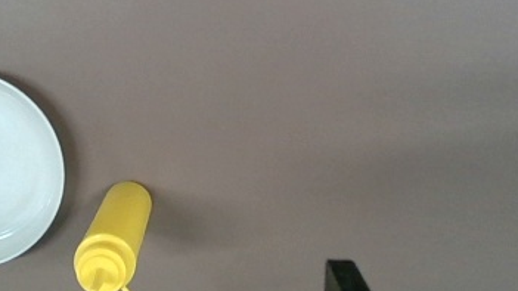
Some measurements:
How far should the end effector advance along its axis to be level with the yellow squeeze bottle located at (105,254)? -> about 0.250 metres
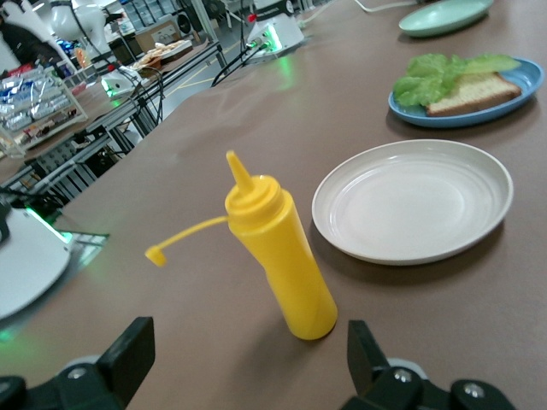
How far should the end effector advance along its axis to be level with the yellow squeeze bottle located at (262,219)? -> about 0.046 metres
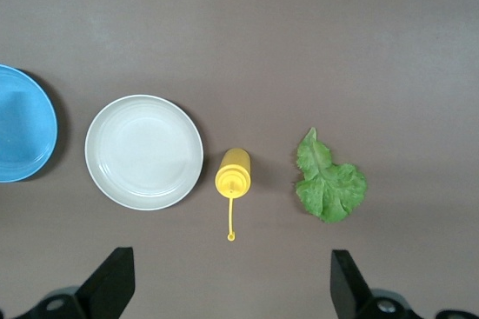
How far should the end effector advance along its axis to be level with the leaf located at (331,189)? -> about 0.417 metres
